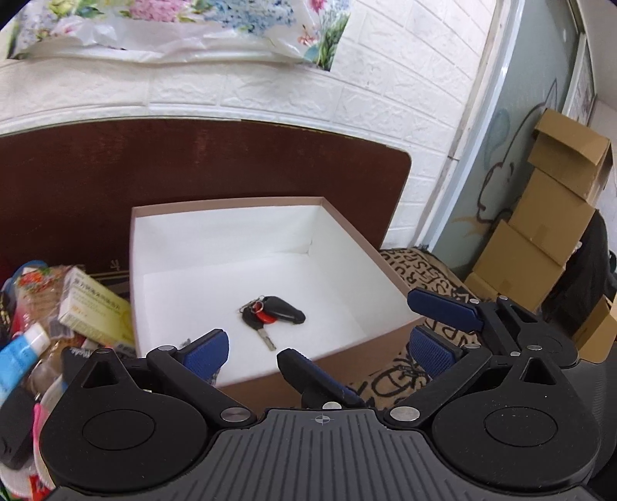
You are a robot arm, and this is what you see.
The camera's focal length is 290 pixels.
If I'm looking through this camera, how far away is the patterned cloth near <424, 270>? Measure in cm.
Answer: The patterned cloth near <424, 270> sits about 62.7 cm away.
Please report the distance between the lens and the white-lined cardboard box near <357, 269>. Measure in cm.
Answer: That's 42.3 cm.
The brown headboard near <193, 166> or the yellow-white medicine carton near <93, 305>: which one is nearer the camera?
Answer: Looks like the yellow-white medicine carton.
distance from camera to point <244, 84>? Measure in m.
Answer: I'd estimate 0.338 m.
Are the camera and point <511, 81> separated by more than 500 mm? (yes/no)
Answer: Yes
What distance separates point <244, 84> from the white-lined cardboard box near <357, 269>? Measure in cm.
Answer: 31.7 cm
